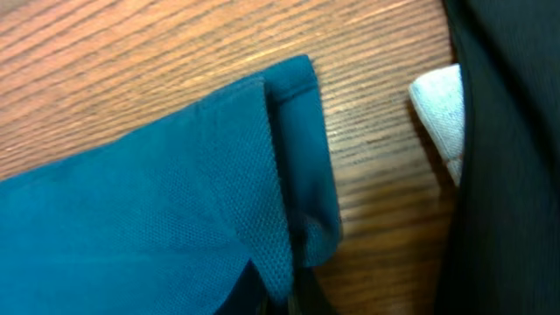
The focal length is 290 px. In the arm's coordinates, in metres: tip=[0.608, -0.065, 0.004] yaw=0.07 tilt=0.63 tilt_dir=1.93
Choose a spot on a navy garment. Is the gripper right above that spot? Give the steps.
Navy garment: at (141, 221)
Where the gripper would land: (281, 256)
Offset right in the picture ≈ -0.056 m
Offset up in the picture ≈ 0.012 m
Picture right, in the arm's axes = (cos(yaw), sin(yaw)) = (cos(0.07), sin(0.07)) = (0.998, 0.070)
Picture up, in the arm's axes = (-sin(yaw), cos(yaw)) = (-0.070, 0.998)
Move = offset right × picture right + offset up × picture up = -0.056 × (0.998, 0.070) + 0.012 × (-0.070, 0.998) = (-0.057, 0.008) m
Goal = tip + move = (0.608, -0.065) + (-0.057, 0.008) = (0.551, -0.057) m
Distance to move = √((-0.057)² + 0.008²) = 0.058 m
Lined up (within 0.02 m)? 0.058 ≥ 0.02, so no
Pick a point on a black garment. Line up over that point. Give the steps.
Black garment: at (500, 271)
Where the gripper would land: (281, 256)
Offset right in the picture ≈ 0.059 m
Offset up in the picture ≈ 0.003 m
Picture right, in the arm's axes = (cos(yaw), sin(yaw)) = (cos(0.07), sin(0.07)) = (0.998, 0.070)
Picture up, in the arm's axes = (-sin(yaw), cos(yaw)) = (-0.070, 0.998)
Move = offset right × picture right + offset up × picture up = 0.059 × (0.998, 0.070) + 0.003 × (-0.070, 0.998) = (0.059, 0.007) m
Goal = tip + move = (0.608, -0.065) + (0.059, 0.007) = (0.667, -0.058) m
Distance to move = √(0.059² + 0.007²) = 0.059 m
Lined up before the move (within 0.02 m)? 0.059 ≥ 0.02, so no
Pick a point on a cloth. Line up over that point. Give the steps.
Cloth: at (436, 88)
Where the gripper would land: (281, 256)
Offset right in the picture ≈ 0.052 m
Offset up in the picture ≈ 0.055 m
Picture right, in the arm's axes = (cos(yaw), sin(yaw)) = (cos(0.07), sin(0.07)) = (0.998, 0.070)
Picture up, in the arm's axes = (-sin(yaw), cos(yaw)) = (-0.070, 0.998)
Move = offset right × picture right + offset up × picture up = 0.052 × (0.998, 0.070) + 0.055 × (-0.070, 0.998) = (0.048, 0.059) m
Goal = tip + move = (0.608, -0.065) + (0.048, 0.059) = (0.656, -0.006) m
Distance to move = √(0.048² + 0.059²) = 0.076 m
Lined up before the move (within 0.02 m)? 0.076 ≥ 0.02, so no
